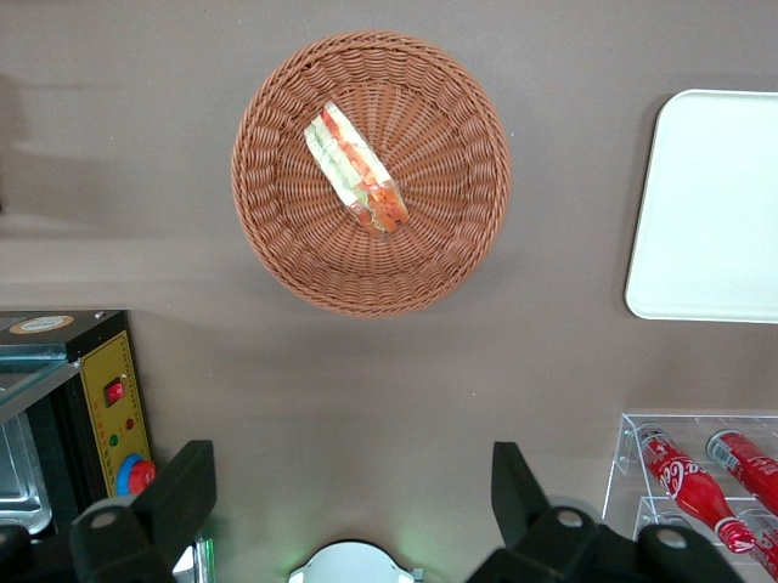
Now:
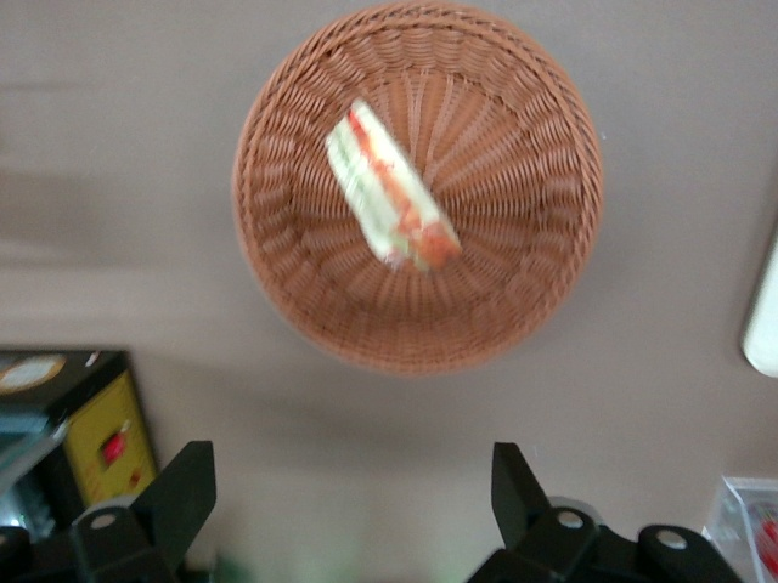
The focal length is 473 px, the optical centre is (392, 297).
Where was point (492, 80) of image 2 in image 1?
[429, 89]
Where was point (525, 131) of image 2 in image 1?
[454, 128]
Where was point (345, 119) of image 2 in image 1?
[319, 116]
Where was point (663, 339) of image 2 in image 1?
[566, 293]
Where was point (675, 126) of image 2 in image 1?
[562, 128]
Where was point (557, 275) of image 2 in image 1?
[480, 235]
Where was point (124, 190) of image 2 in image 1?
[136, 171]
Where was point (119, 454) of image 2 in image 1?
[119, 398]
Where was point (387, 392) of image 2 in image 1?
[350, 344]
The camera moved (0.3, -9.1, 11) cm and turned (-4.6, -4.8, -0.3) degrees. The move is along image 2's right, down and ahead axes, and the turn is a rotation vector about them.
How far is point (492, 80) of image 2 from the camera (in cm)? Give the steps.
In image 1: (429, 89)
Lens distortion: small
Without the rotation = (429, 89) rotated by (4.6, 4.8, 0.3) degrees = (473, 40)
Parallax in y = 40 - 80 = -40 px
Pixels from centre = 40 - 297 = -257 px
Depth = (focal length · move down - pixels from centre · move ahead) / parallax = (473 · (-9.1) - (-257) · 11) / (-40) = (-4304.3 - (-2827)) / (-40) = -1477.3 / (-40) = 36.9 cm
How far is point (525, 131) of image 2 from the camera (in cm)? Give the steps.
In image 1: (454, 128)
Lens distortion: small
Without the rotation = (454, 128) rotated by (4.6, 4.8, 0.3) degrees = (499, 81)
Parallax in y = 81 - 131 = -50 px
Pixels from centre = 81 - 297 = -216 px
Depth = (focal length · move down - pixels from centre · move ahead) / parallax = (473 · (-9.1) - (-216) · 11) / (-50) = (-4304.3 - (-2376)) / (-50) = -1928.3 / (-50) = 38.6 cm
